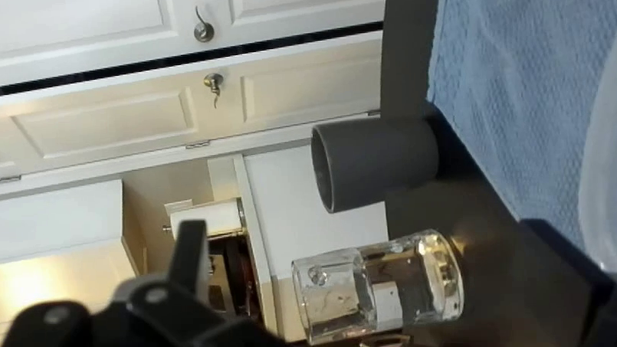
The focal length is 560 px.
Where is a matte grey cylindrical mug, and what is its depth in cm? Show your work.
Position in the image: (375, 153)
Edges: (314, 171), (438, 149)
Span in pixels = √((438 − 314)² + (171 − 149)²) = 126 px
Physical span ≈ 12.3 cm
Depth = focal length × physical span / span in pixels = 560 × 12.3 / 126 = 54.7 cm
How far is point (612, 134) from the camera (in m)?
0.279
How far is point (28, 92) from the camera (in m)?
1.903
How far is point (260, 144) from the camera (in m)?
2.340
